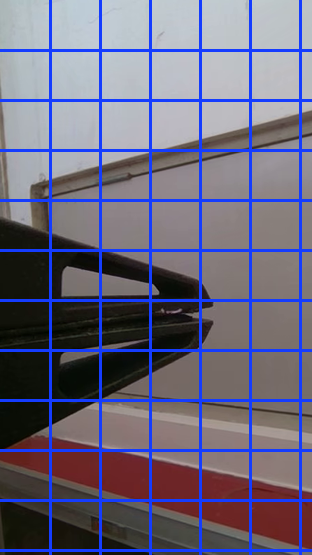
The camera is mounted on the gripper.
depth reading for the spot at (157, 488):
33 inches
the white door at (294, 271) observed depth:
32 inches
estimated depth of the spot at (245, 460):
33 inches
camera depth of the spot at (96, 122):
42 inches
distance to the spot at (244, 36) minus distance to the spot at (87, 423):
-11 inches
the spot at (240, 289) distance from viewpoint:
35 inches
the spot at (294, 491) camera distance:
31 inches
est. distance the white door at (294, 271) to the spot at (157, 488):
18 inches
